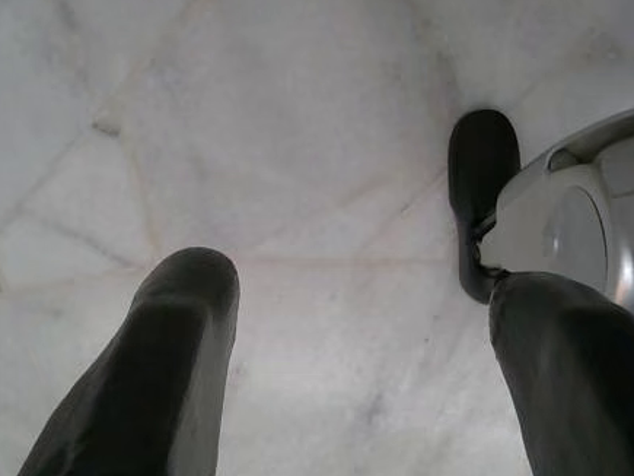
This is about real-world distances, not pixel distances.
> Distance of the spot at (282, 110) relative to the spot at (2, 202)?
around 351mm
> What's the camera's distance to the spot at (365, 465)?
around 696mm
> What is the depth value of the spot at (108, 228)?
around 685mm
> Can you tell how far the spot at (282, 110) is from the camera?
around 641mm
> How far does the camera sit from the spot at (21, 378)?
around 731mm
